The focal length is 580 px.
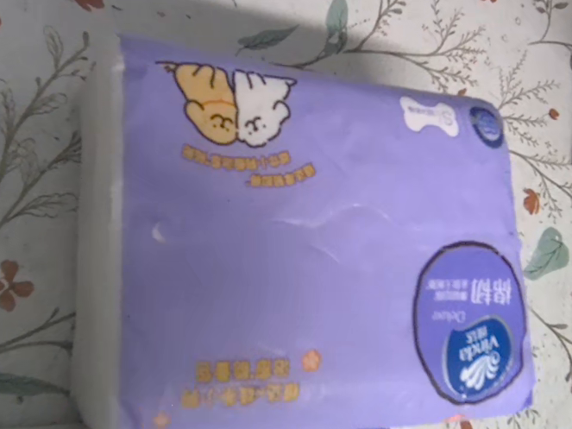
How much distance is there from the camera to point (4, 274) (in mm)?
173

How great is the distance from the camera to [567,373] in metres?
0.29

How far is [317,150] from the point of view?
0.16 metres

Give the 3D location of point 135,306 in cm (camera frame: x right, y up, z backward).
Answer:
(-3.6, -2.0, -13.4)

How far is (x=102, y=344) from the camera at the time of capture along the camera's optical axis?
0.14 m

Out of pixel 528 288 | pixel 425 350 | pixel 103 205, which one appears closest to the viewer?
pixel 103 205

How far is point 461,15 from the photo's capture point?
0.28 meters

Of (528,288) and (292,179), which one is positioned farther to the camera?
(528,288)

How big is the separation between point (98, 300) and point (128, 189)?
28 millimetres

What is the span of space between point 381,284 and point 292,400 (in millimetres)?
40

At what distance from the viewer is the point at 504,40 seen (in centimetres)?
29.7

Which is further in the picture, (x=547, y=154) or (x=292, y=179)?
(x=547, y=154)

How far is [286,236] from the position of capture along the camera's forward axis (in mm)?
154

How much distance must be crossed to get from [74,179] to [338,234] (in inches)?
3.52

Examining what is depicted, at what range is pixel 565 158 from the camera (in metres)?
0.31

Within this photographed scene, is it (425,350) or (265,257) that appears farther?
(425,350)

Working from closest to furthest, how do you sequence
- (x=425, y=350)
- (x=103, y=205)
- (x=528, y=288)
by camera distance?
1. (x=103, y=205)
2. (x=425, y=350)
3. (x=528, y=288)

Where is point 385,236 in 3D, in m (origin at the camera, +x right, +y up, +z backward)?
(0.027, -0.006, -0.170)

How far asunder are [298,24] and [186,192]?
0.12m

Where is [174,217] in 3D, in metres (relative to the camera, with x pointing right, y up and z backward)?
(-0.028, -0.001, -0.141)

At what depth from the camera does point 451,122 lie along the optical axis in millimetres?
191

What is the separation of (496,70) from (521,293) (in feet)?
0.44

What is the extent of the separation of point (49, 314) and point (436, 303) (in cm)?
11.8
